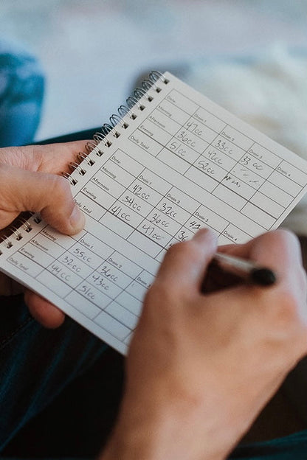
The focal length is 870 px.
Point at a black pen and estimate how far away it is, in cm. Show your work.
Location: (246, 269)
Edges: (213, 256), (275, 281)
Apparent size = sqrt((275 - 213)**2 + (281 - 256)**2) = 67 px
Physical size ~ 3.9 cm
Depth = focal length * physical size / apparent size = 870 * 3.9 / 67 = 50.6 cm
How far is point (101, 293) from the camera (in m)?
0.634
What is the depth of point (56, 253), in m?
0.649
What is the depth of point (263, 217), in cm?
67.8
